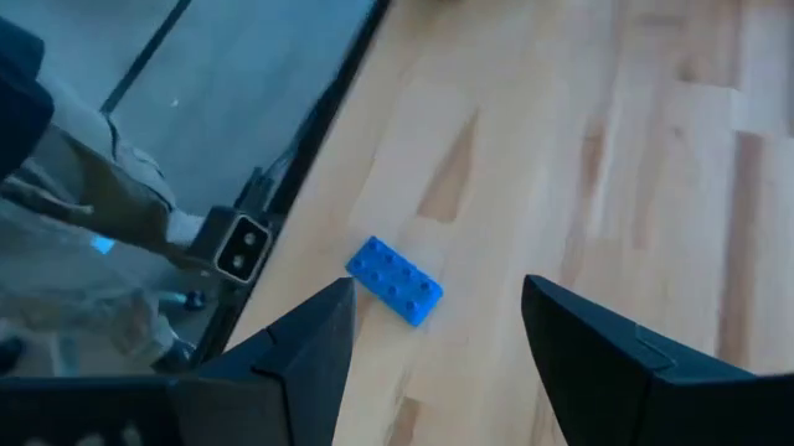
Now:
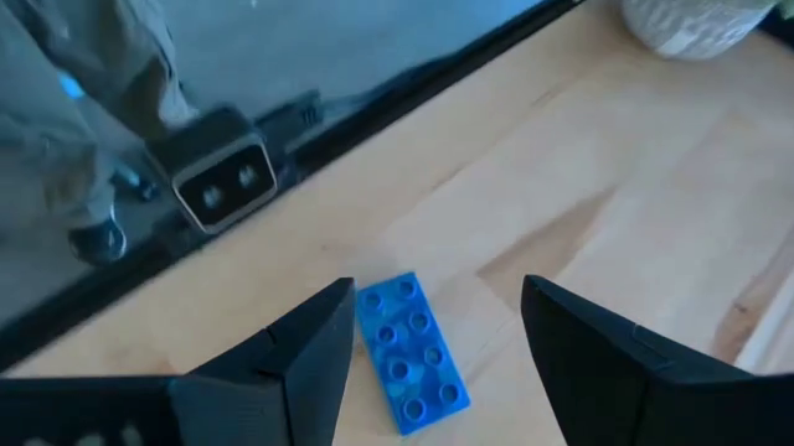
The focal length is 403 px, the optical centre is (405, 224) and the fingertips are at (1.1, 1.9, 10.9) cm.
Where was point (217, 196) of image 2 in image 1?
[240, 259]
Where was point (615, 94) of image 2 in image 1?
[451, 43]
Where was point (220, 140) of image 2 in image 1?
[223, 227]
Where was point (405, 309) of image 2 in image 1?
[378, 259]
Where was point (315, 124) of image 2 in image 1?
[271, 184]
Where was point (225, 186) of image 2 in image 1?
[241, 251]
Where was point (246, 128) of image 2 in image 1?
[232, 212]
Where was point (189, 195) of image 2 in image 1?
[225, 266]
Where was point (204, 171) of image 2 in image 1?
[224, 247]
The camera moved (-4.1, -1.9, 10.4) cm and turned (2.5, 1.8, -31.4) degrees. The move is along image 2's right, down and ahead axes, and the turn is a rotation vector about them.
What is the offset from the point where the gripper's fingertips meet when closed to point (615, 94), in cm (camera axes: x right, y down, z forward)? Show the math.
Match in image 1: (451, 43)
Lens distortion: small
With the camera's turn undone = (451, 43) rotated by (-2.5, -1.8, 31.4) degrees = (519, 110)
Parallax in x = 519 - 615 = -96 px
Pixels from centre = 519 - 405 = 114 px
Depth = (focal length * move right - pixels from centre * move ahead) / parallax = (403 * (-4.1) - 114 * 10.4) / (-96) = (-1652.3 - 1185.6) / (-96) = -2837.9 / (-96) = 29.6 cm
Right of the camera ~ 15.6 cm
Down from the camera ~ -9.6 cm
From the fingertips = (right, down, depth) - fingertips = (15.6, -9.6, 29.6) - (1.1, 1.9, 10.9) = (14.5, -11.5, 18.7) cm
Is that point where the fingertips would close? no
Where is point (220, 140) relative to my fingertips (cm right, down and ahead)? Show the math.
Match in image 1: (223, 227)
Lens distortion: small
With the camera's turn undone = (223, 227) rotated by (-2.5, -1.8, 31.4) degrees = (230, 144)
Parallax in x = 230 - 220 = 10 px
Pixels from centre = 230 - 405 = -175 px
Depth = (focal length * move right - pixels from centre * move ahead) / parallax = (403 * (-4.1) - (-175) * 10.4) / 10 = (-1652.3 - (-1820)) / 10 = 167.7 / 10 = 16.8 cm
Right of the camera = (x - centre x) * depth / focal length = (220 - 405) * 16.8 / 403 = -7.7 cm
Down from the camera = (y - centre y) * depth / focal length = (140 - 224) * 16.8 / 403 = -3.5 cm
From the fingertips = (right, down, depth) - fingertips = (-7.7, -3.5, 16.8) - (1.1, 1.9, 10.9) = (-8.8, -5.4, 5.9) cm
Is that point where the fingertips would close? no
